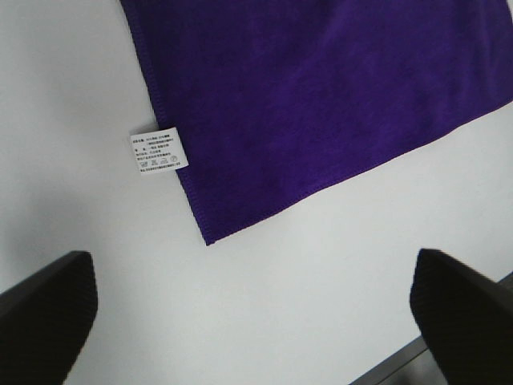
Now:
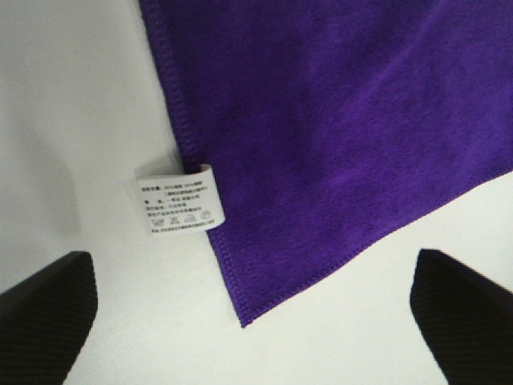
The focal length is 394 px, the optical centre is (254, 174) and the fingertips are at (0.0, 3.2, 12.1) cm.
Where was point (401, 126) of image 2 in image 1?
[319, 109]
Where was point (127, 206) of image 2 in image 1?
[125, 154]
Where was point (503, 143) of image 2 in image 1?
[414, 125]
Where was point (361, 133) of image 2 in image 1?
[287, 113]
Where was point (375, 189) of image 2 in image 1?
[302, 152]
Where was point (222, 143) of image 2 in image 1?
[184, 115]
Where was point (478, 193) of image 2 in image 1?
[399, 163]
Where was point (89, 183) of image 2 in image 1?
[101, 137]
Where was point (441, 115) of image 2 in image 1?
[351, 103]
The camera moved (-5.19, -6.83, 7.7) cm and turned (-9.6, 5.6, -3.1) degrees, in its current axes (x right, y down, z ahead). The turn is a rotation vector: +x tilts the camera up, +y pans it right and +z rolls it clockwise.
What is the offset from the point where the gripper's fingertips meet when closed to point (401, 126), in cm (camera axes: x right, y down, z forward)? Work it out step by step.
In image 1: (319, 109)
Lens distortion: small
With the camera's turn undone = (319, 109) rotated by (9.6, -5.6, 3.1) degrees = (287, 43)
Shift in x = 287 − 401 = -114 px
Pixels from centre = 287 − 254 = 33 px
Depth = (focal length × move right − pixels from centre × move ahead) / shift = (394 × (-5.19) − 33 × 7.7) / (-114) = (-2044.86 − 254.1) / (-114) = -2298.96 / (-114) = 20.2 cm
Right of the camera = (x − centre x) × depth / focal length = (401 − 254) × 20.2 / 394 = 7.5 cm
Down from the camera = (y − centre y) × depth / focal length = (126 − 174) × 20.2 / 394 = -2.5 cm
Offset = (right, down, depth) − fingertips = (7.5, -2.5, 20.2) − (0.0, 3.2, 12.1) = (7.5, -5.7, 8.1) cm
Would closing now pinch that exact spot? no
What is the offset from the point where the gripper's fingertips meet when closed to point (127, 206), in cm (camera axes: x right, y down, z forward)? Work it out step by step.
In image 1: (125, 154)
Lens distortion: small
With the camera's turn undone = (125, 154) rotated by (9.6, -5.6, 3.1) degrees = (80, 76)
Shift in y = 76 − 206 = -130 px
Pixels from centre = 76 − 174 = -98 px
Depth = (focal length × move down − pixels from centre × move ahead) / shift = (394 × (-6.83) − (-98) × 7.7) / (-130) = (-2691.02 − (-754.6)) / (-130) = -1936.42 / (-130) = 14.9 cm
Right of the camera = (x − centre x) × depth / focal length = (127 − 254) × 14.9 / 394 = -4.8 cm
Down from the camera = (y − centre y) × depth / focal length = (206 − 174) × 14.9 / 394 = 1.2 cm
Offset = (right, down, depth) − fingertips = (-4.8, 1.2, 14.9) − (0.0, 3.2, 12.1) = (-4.8, -2.0, 2.8) cm
Would closing now pinch that exact spot? no
